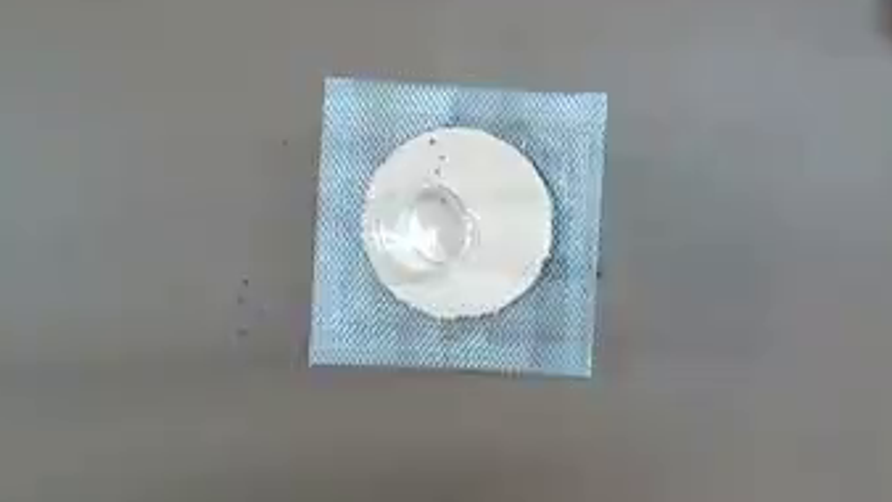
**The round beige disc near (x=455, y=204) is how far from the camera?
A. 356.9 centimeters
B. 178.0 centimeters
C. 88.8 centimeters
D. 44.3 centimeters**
D

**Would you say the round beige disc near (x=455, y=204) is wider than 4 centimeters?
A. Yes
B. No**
A

